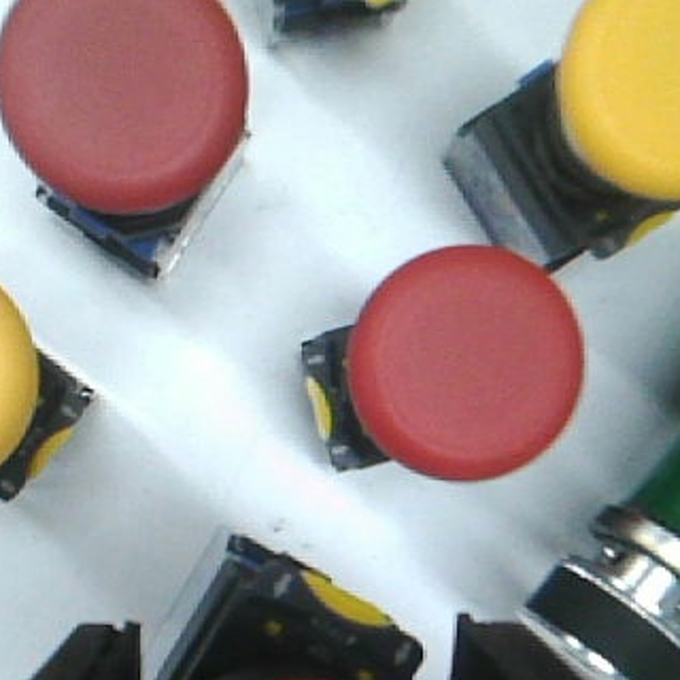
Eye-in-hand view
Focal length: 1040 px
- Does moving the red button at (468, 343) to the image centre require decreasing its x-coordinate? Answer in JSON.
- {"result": "yes"}
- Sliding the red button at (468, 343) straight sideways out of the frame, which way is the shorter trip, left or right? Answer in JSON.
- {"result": "right"}
